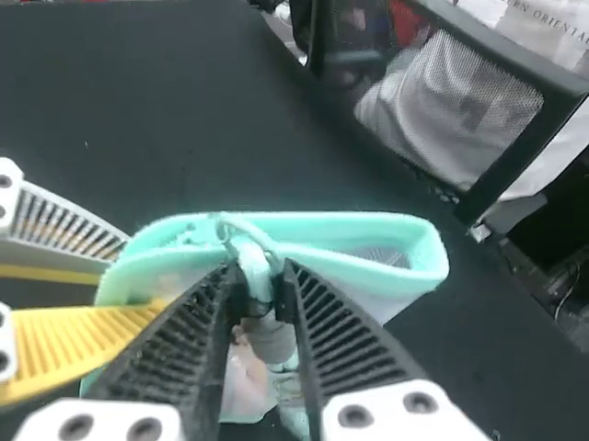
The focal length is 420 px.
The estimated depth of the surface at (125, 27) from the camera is 564 mm.
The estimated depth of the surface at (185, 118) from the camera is 481 mm.
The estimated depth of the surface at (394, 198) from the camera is 508 mm.
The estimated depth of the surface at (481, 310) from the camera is 442 mm.
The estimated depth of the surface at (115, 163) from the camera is 410 mm.
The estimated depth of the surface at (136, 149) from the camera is 430 mm.
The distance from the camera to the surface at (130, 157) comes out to 420 mm.
